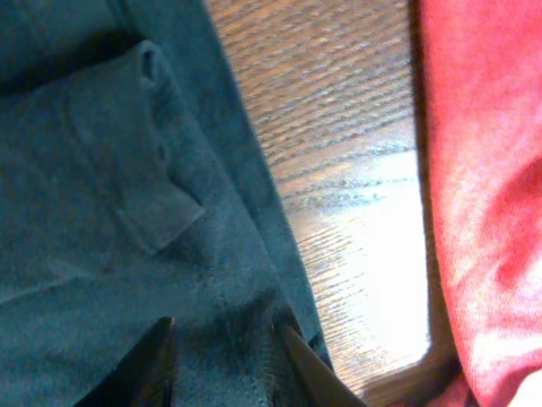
Question: Teleop check — nudging the hand 8.8 cm forward, would it still be short of the red garment at <506, 44>? Yes or no?
Answer: No

Question: Should you shift left or right to be lined up with the red garment at <506, 44>?
Answer: Right

